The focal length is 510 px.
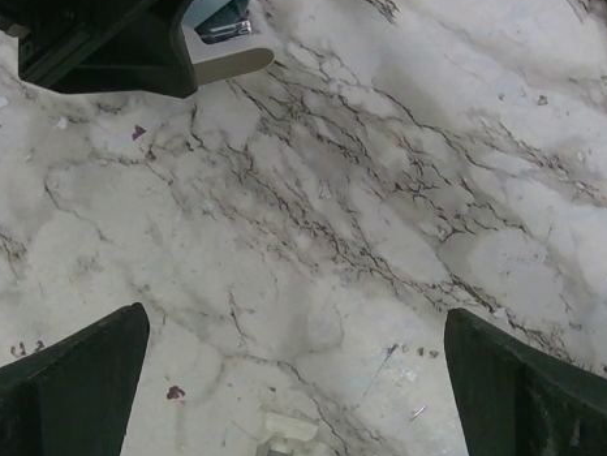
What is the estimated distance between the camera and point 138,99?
1.021ft

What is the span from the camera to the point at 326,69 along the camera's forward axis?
0.317 meters

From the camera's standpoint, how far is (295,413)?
0.901ft

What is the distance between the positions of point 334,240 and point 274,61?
0.116 m

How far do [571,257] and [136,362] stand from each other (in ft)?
0.834

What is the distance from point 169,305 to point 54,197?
94 mm

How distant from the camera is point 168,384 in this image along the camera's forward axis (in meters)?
0.277

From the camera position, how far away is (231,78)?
0.315 metres

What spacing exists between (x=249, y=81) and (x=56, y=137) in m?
0.119

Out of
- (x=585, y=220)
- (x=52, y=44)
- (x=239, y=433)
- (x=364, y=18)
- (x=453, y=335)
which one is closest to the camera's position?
(x=453, y=335)

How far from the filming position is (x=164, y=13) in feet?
0.623

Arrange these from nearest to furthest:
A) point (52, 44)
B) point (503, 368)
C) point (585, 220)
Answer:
point (503, 368) < point (52, 44) < point (585, 220)

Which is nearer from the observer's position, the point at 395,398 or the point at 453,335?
the point at 453,335

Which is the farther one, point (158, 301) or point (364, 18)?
point (364, 18)

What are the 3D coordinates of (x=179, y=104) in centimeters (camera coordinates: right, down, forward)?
(-7.4, -7.3, 31.1)

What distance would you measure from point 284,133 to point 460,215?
0.114 meters

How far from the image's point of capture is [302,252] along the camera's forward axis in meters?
0.293

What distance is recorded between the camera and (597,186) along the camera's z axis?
30.2cm

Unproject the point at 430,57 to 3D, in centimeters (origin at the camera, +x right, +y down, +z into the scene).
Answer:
(7.8, -10.5, 31.9)

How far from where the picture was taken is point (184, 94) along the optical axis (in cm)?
26.6

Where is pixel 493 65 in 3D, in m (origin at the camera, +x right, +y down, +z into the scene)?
(0.117, -0.100, 0.318)

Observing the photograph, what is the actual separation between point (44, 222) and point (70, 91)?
10.2 centimetres

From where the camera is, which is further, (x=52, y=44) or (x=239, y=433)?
(x=239, y=433)
